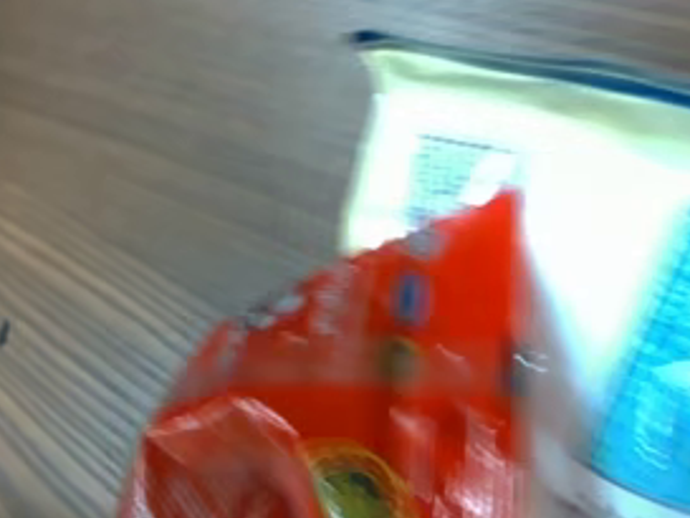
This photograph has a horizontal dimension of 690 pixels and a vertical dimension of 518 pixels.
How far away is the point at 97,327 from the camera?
0.316 metres

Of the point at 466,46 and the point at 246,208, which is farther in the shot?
the point at 246,208

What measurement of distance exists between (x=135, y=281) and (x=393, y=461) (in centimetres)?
16.2

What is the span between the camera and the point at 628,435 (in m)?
0.176

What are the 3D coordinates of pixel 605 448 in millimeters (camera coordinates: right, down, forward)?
(54, 40, 178)

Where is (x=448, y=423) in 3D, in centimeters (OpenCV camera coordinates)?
(2.1, 3.4, 17.3)

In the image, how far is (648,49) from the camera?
200mm

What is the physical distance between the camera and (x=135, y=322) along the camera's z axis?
304 mm

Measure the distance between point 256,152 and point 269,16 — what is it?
43 mm

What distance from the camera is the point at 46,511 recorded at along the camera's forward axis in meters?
0.340

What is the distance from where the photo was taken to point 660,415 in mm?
174

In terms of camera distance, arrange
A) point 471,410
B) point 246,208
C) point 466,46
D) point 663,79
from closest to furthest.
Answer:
1. point 471,410
2. point 663,79
3. point 466,46
4. point 246,208

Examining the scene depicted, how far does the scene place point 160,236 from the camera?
29.4cm

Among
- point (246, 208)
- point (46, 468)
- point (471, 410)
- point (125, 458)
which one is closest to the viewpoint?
point (471, 410)

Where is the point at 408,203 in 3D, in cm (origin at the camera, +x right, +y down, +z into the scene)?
(1.5, -1.4, 20.7)

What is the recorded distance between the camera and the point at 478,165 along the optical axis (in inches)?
7.76

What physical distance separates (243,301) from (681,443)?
0.145 metres

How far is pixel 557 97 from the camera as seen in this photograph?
18.8 cm

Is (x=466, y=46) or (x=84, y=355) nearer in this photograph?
(x=466, y=46)

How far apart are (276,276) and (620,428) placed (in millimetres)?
122

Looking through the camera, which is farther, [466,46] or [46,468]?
[46,468]

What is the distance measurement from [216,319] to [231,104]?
7.3cm

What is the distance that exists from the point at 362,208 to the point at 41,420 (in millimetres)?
192
